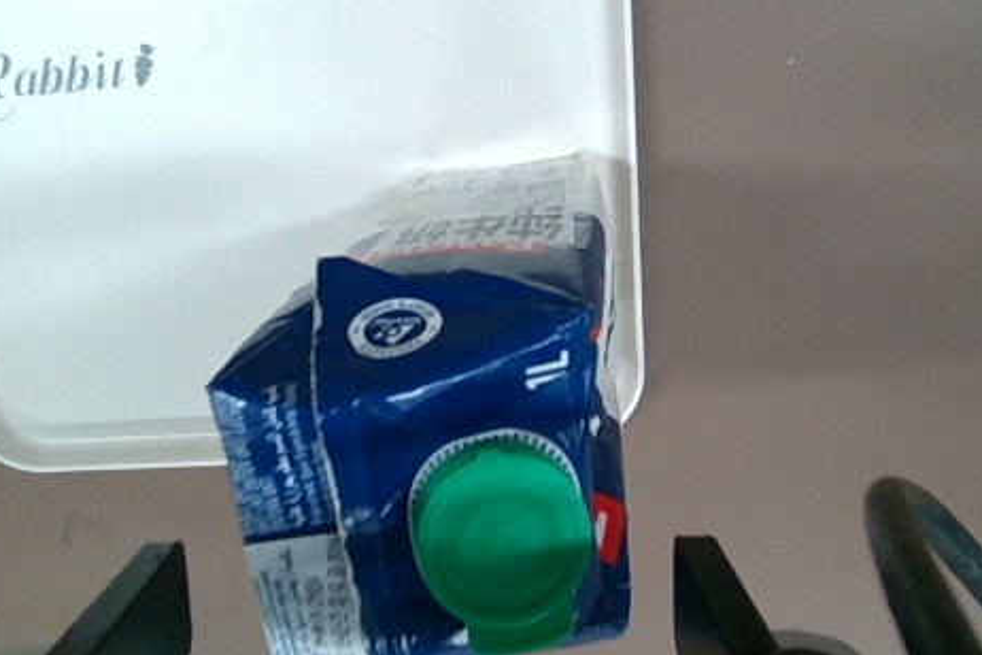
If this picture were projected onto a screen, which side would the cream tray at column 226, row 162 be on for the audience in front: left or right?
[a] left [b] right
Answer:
a
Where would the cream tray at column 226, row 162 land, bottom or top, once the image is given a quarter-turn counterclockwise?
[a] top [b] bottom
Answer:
b
